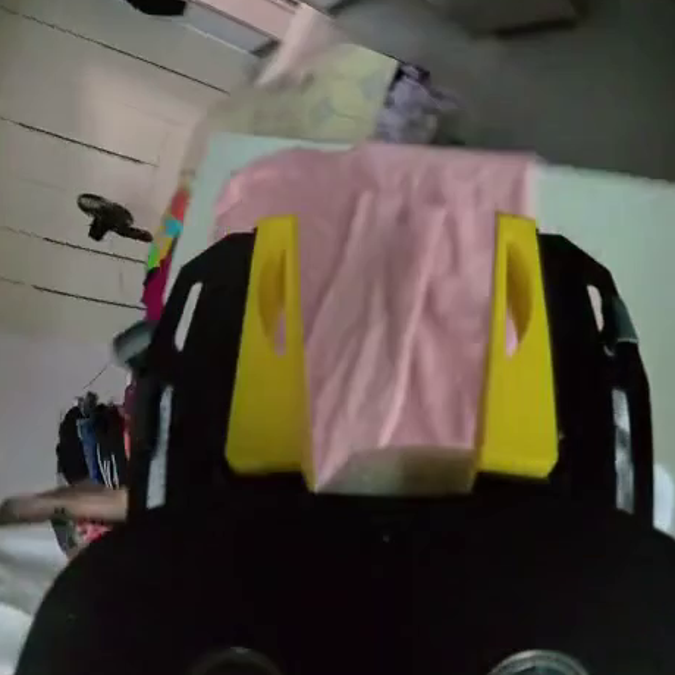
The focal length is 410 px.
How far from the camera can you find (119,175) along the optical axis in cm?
304.0

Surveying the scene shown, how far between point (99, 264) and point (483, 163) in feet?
11.962

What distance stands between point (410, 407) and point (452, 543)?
10.43 inches

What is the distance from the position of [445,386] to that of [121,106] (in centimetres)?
366.5

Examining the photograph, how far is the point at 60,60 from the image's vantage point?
241.5 cm

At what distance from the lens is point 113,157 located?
2959mm

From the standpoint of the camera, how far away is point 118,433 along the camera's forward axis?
3.659ft

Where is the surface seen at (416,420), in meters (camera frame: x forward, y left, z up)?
(0.308, -0.057, -0.063)

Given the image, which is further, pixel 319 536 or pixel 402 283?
pixel 402 283

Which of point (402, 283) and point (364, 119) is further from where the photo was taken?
point (364, 119)

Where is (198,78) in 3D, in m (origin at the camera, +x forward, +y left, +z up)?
(2.983, 1.290, 2.136)

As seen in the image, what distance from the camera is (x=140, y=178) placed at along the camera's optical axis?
123.28 inches

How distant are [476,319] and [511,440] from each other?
0.220 metres

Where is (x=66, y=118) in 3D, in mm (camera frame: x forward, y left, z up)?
(2646, 2288, 1578)

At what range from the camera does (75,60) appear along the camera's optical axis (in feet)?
8.094

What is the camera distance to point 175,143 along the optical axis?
315.1 cm

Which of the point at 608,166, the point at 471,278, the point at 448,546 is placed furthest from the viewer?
the point at 608,166

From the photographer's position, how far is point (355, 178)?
384 mm

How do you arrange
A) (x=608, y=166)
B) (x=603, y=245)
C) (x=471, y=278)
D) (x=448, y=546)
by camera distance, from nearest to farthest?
(x=448, y=546), (x=603, y=245), (x=471, y=278), (x=608, y=166)

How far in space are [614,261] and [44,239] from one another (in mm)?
3821

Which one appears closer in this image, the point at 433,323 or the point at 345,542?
the point at 345,542

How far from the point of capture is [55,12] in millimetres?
2195

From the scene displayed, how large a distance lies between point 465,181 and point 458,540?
0.937 ft
